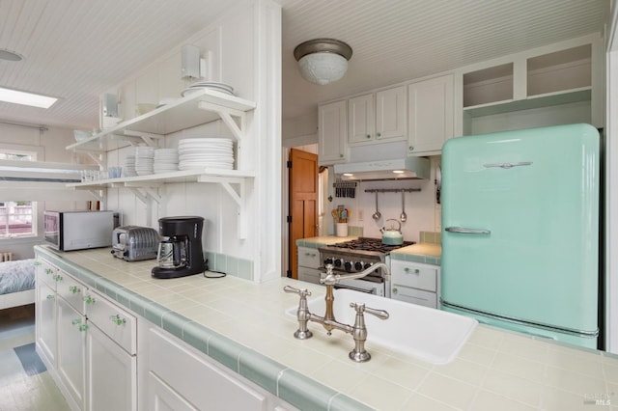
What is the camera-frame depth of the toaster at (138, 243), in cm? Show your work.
Opposite edges: (111, 243), (159, 243)
True size parallel to the image plane ≈ 31.9 cm
Size in pixels = 159 - 111 = 48 px
Focal length ≈ 320 px
Distance = focal length × true size / size in pixels = 320 × 31.9 / 48 = 212.7 cm
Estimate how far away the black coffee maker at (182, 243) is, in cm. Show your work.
Opposite edges: (178, 216), (178, 277)
True size parallel to the image plane ≈ 33.9 cm
Size in pixels = 277 - 216 = 61 px
Distance = focal length × true size / size in pixels = 320 × 33.9 / 61 = 177.8 cm
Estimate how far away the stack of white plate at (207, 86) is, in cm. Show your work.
Opposite edges: (181, 91), (234, 90)
True size parallel to the image plane ≈ 24.6 cm
Size in pixels = √((234 - 181)² + (91 - 90)²) = 53 px
Distance = focal length × true size / size in pixels = 320 × 24.6 / 53 = 148.5 cm
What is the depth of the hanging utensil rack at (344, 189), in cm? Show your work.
Opposite edges: (332, 186), (356, 186)
True size parallel to the image plane ≈ 27.0 cm
Size in pixels = 356 - 332 = 24 px
Distance = focal length × true size / size in pixels = 320 × 27.0 / 24 = 360.0 cm
